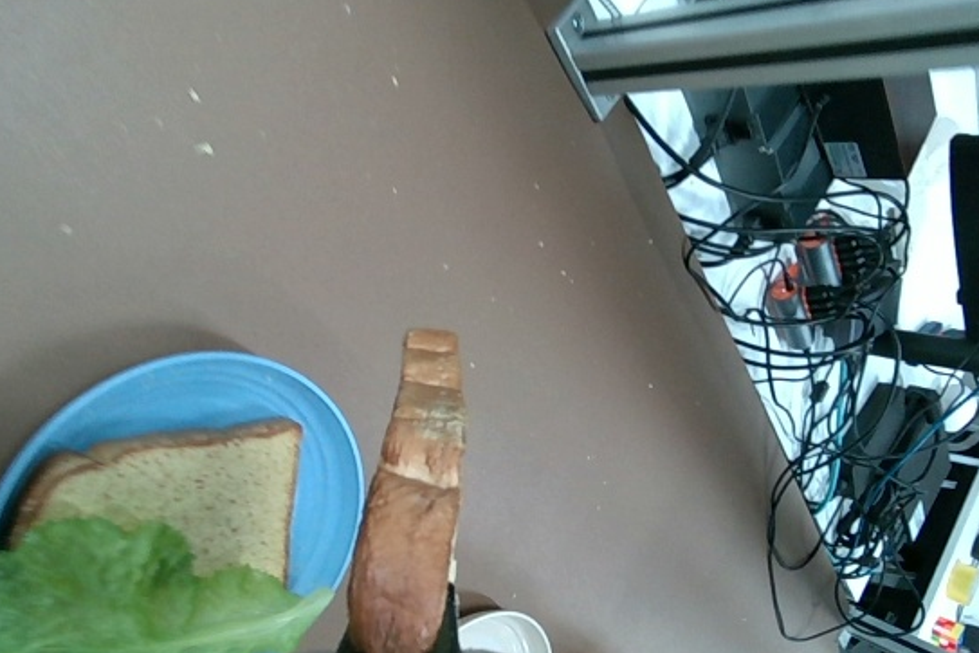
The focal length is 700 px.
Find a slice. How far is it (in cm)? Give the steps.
Position in the image: (220, 486)
Edge pixels: (39, 474), (292, 501)
Apparent span = √((292 − 39)² + (501 − 474)²) = 254 px
True span ≈ 13.0 cm
Distance = focal length × true span / apparent span = 700 × 13.0 / 254 = 35.8 cm
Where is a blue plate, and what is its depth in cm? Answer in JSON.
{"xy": [197, 388], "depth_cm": 36.1}
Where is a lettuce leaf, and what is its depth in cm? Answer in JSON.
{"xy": [80, 617], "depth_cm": 30.9}
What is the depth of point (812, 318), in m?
0.79
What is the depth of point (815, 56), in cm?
39.0
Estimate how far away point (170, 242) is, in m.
0.34
